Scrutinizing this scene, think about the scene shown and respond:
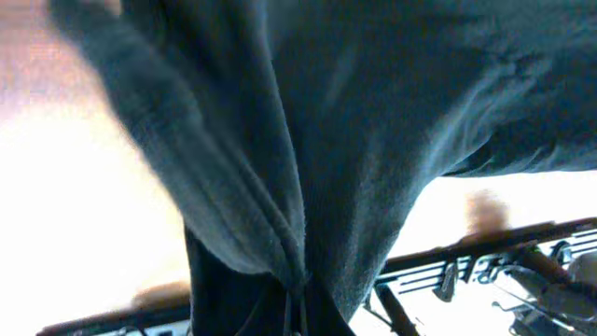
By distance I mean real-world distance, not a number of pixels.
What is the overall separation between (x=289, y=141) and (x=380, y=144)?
96 mm

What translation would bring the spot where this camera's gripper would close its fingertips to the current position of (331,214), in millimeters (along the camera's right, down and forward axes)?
(32, 10, 200)

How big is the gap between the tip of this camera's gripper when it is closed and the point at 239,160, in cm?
16.3

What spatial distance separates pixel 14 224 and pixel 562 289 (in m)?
0.664

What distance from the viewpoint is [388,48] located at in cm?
28.9

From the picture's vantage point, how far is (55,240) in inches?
11.91

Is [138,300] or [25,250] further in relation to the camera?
[138,300]

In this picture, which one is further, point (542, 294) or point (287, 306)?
point (542, 294)

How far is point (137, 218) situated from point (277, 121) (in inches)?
7.33

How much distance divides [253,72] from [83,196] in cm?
20.6

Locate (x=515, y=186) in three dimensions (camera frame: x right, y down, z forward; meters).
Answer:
(0.321, 0.026, 0.448)

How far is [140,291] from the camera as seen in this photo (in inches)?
14.12

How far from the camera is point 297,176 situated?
26.6cm

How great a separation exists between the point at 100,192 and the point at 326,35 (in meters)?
0.263

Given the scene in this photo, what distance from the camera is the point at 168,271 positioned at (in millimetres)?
356

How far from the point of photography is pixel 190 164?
0.244 meters

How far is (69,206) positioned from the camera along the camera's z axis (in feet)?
0.955

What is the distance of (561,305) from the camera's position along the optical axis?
41.5cm

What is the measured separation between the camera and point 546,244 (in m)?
0.494

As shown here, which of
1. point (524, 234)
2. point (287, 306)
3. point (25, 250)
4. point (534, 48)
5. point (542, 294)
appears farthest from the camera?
point (524, 234)

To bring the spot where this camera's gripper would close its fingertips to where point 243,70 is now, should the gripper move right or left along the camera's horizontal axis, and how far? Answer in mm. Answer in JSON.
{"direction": "left", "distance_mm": 45}

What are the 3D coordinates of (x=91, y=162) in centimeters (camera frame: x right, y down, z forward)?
(-19.4, -0.6, 27.9)

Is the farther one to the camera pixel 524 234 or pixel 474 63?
pixel 524 234

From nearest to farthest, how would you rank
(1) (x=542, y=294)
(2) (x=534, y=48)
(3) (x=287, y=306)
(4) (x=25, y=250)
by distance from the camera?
1. (3) (x=287, y=306)
2. (4) (x=25, y=250)
3. (2) (x=534, y=48)
4. (1) (x=542, y=294)

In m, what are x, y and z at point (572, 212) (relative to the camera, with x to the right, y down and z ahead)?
(0.470, 0.075, 0.517)

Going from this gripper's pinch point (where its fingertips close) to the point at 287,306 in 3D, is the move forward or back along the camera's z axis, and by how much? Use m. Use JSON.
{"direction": "back", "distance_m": 0.028}

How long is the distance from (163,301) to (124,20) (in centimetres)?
31.5
